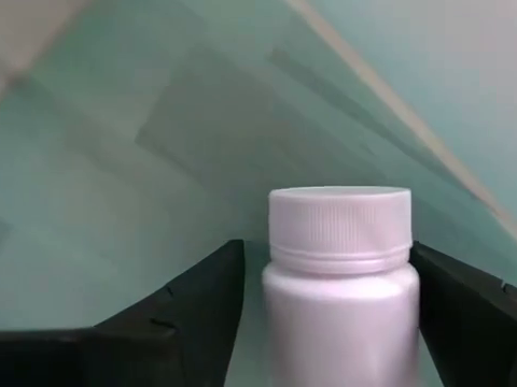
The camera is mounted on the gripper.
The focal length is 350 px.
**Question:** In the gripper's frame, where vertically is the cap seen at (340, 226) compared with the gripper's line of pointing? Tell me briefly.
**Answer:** Nudge it 2.2 centimetres up.

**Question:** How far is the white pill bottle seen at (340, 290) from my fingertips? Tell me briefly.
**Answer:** 3.3 centimetres.

